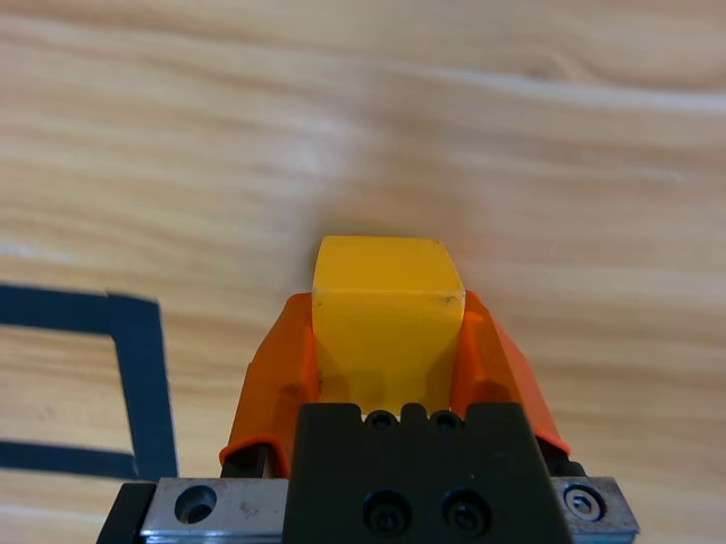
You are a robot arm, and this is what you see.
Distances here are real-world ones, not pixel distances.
point (504, 268)–point (622, 407) distance: 3.2 inches.
closer to camera (the yellow cube near (387, 302) vs point (43, 323)): The yellow cube near (387, 302).
distance camera to point (504, 268): 5.9 inches.
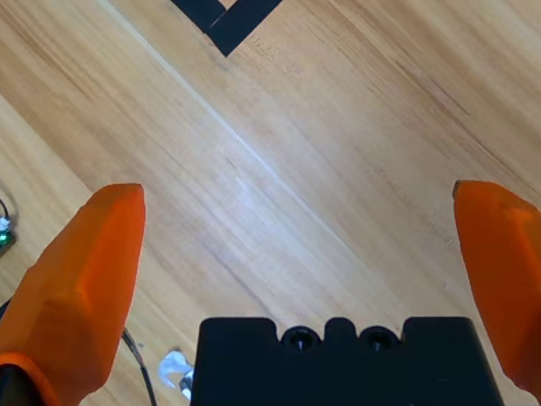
point (155, 303)–point (275, 58) distance: 6.6 inches.
closer to camera (point (62, 78) vs point (91, 233)): Point (91, 233).
distance camera to point (452, 246): 12.3 inches.
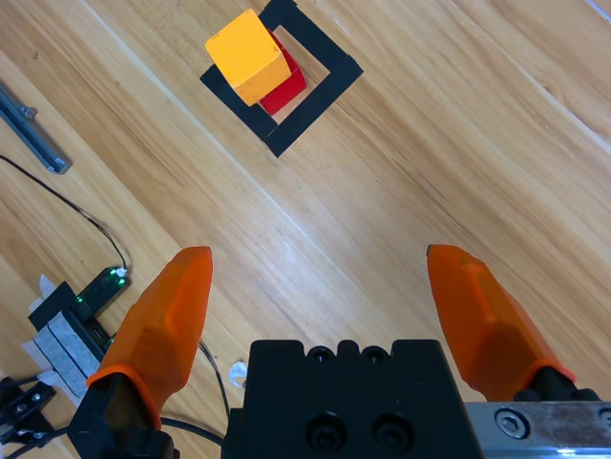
the green light near (94, 287)–point (245, 298) distance: 5.5 inches.
closer to camera (point (537, 444) vs point (54, 192)): Point (537, 444).
distance camera to the green light near (94, 287): 13.4 inches.
